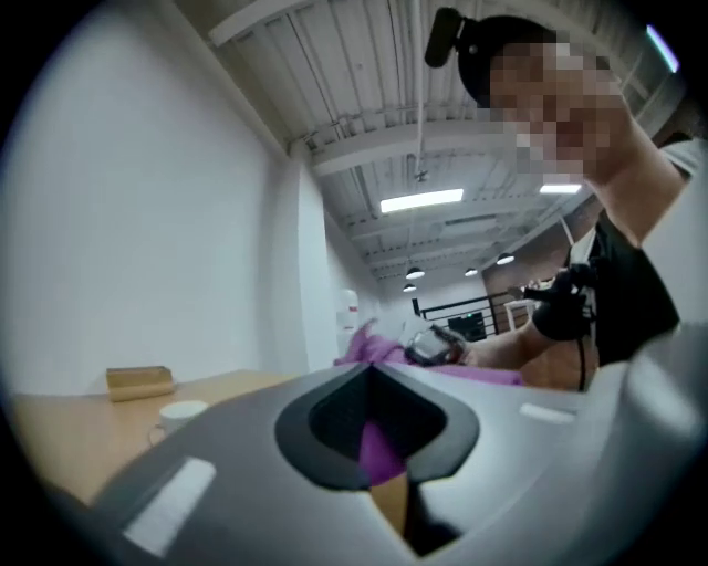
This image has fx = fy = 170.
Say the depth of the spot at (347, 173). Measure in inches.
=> Looks like 85.2in.
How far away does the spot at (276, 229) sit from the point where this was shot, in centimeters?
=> Its depth is about 123.7cm.
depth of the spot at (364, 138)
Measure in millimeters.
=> The depth is 1552mm.
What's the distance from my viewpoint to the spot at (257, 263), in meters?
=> I'd say 1.038m.
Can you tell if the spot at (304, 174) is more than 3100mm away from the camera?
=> nope
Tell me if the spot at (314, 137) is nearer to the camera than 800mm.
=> nope
